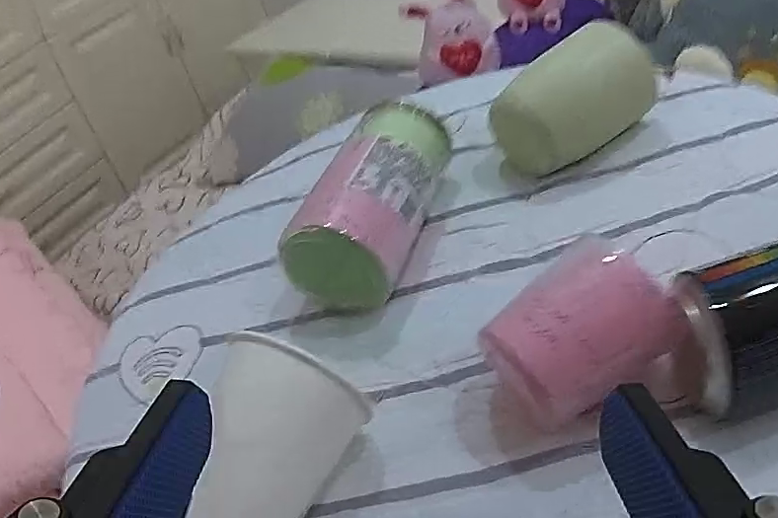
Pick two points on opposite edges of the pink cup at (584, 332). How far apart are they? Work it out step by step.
Physical size ≈ 7.3 cm
Endpoints: (515, 396), (648, 274)
Size in the image = √((648 − 515)² + (396 − 274)²) = 180 px
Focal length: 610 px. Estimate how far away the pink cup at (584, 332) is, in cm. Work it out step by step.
Depth = focal length × physical size ÷ size in the image = 610 × 7.3 ÷ 180 = 24.7 cm
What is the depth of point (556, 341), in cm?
23.1
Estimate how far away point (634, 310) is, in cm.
22.9
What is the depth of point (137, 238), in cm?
134.0
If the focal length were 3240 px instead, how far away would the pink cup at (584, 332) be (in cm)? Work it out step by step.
Depth = focal length × physical size ÷ size in the image = 3240 × 7.3 ÷ 180 = 131.4 cm
